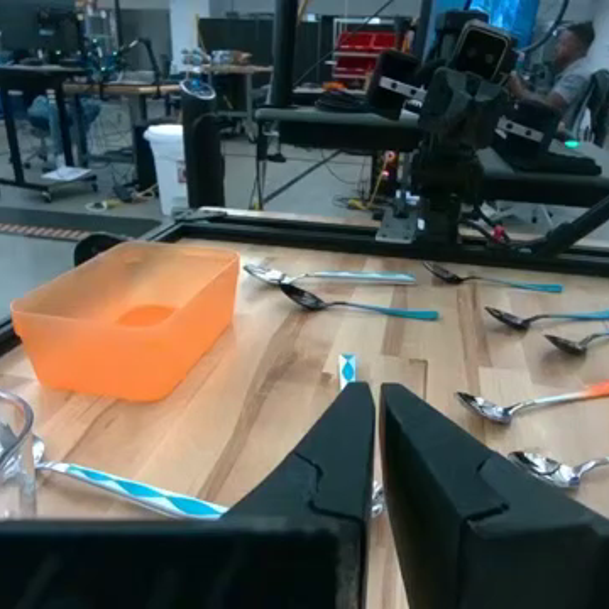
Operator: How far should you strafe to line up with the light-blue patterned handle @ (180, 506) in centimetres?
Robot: left 9.2
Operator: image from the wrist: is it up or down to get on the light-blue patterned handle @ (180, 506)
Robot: down
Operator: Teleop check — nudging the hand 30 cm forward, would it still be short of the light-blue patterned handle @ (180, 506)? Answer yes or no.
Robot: No.
